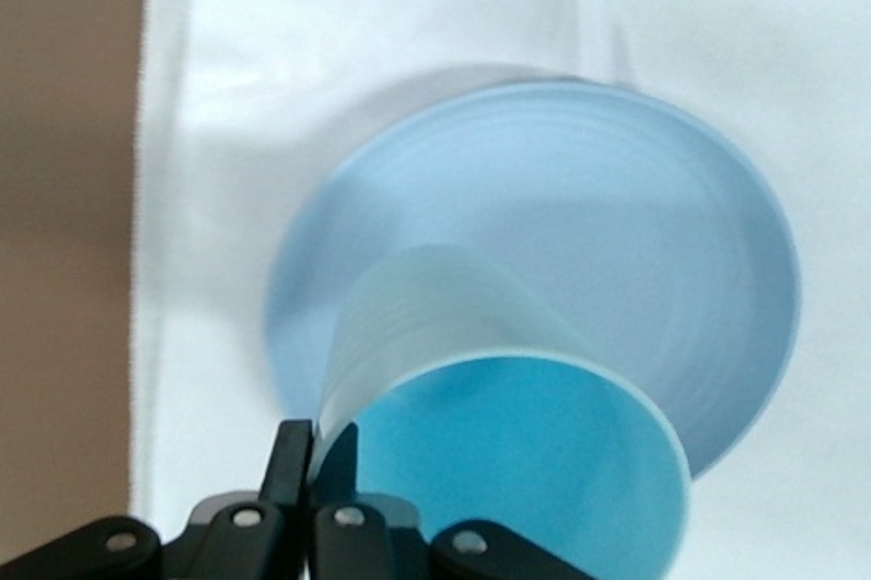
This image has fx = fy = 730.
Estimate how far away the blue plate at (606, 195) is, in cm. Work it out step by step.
Real span ≈ 19.7 cm
Opposite edges: (290, 228), (797, 301)
Span in the image = √((797 - 290)² + (301 - 228)²) = 512 px
Depth = focal length · real span / span in the image = 730 · 19.7 / 512 = 28.1 cm
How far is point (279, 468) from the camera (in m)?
0.139
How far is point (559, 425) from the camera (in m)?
0.208
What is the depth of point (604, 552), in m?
0.170
